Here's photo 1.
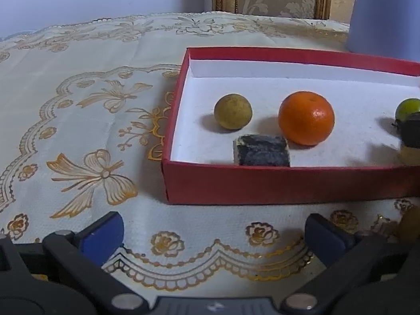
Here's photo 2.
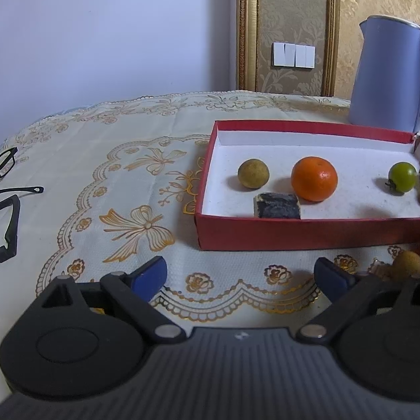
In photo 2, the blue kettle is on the right.
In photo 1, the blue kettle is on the right.
